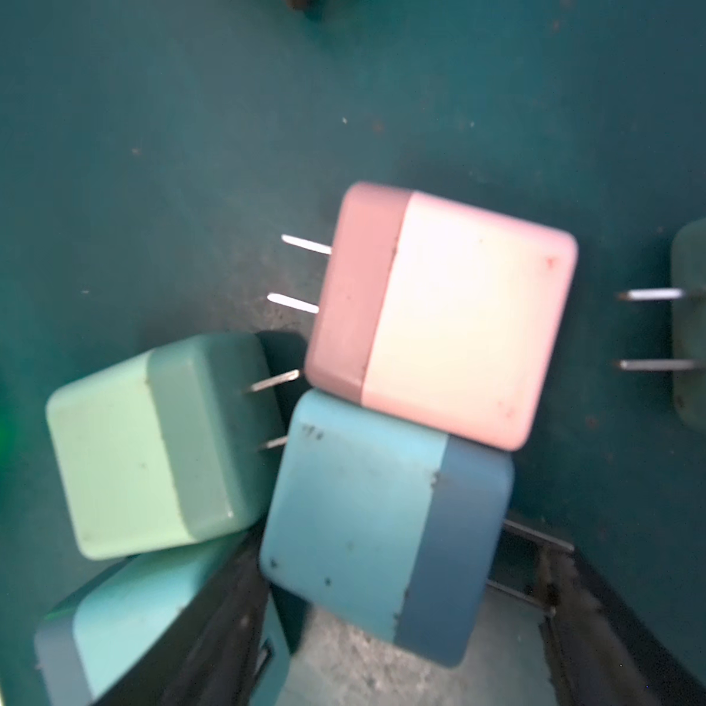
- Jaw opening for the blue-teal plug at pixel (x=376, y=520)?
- To grasp the blue-teal plug at pixel (x=376, y=520), the gripper must open about 4.3cm.
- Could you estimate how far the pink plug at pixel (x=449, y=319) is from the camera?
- The pink plug at pixel (x=449, y=319) is at a depth of 7.5cm.
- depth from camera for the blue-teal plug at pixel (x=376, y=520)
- The blue-teal plug at pixel (x=376, y=520) sits 7.5cm from the camera.
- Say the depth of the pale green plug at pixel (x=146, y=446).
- The range from the camera to the pale green plug at pixel (x=146, y=446) is 8.9cm.
